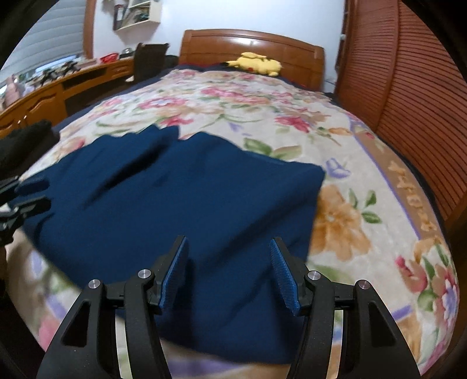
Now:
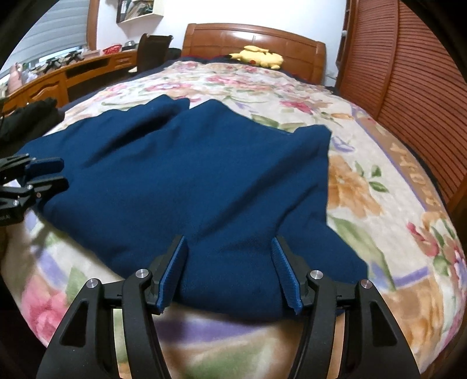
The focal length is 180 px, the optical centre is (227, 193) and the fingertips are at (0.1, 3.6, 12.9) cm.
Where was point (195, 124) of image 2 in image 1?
[186, 162]
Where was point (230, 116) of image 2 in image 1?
[222, 150]
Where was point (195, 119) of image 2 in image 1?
[185, 157]
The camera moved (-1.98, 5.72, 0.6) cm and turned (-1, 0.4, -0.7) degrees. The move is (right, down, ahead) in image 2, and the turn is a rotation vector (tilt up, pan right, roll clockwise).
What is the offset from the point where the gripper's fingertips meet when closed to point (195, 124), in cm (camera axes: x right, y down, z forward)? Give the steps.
Match in image 1: (186, 162)
Lens distortion: too large to triangulate
Depth ~ 25.5 cm
Right of the camera ~ -5.0 cm
Down from the camera ~ -10.4 cm
Offset = (right, down, depth) - fingertips = (-5.0, -10.4, 25.5) - (0.1, 3.6, 12.9) = (-5.1, -14.0, 12.6) cm
Would the fingertips close on that exact spot? no
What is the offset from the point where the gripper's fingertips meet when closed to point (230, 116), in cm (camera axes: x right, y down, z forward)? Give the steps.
Match in image 1: (222, 150)
Lens distortion: too large to triangulate
Depth ~ 29.5 cm
Right of the camera ~ 0.4 cm
Down from the camera ~ -13.4 cm
Offset = (right, down, depth) - fingertips = (0.4, -13.4, 29.5) - (0.1, 3.6, 12.9) = (0.3, -17.0, 16.6) cm
Would the fingertips close on that exact spot? no
